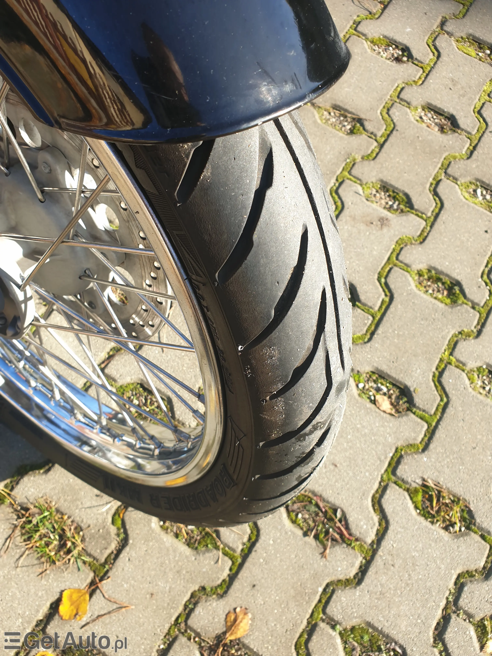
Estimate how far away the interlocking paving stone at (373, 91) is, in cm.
96.6
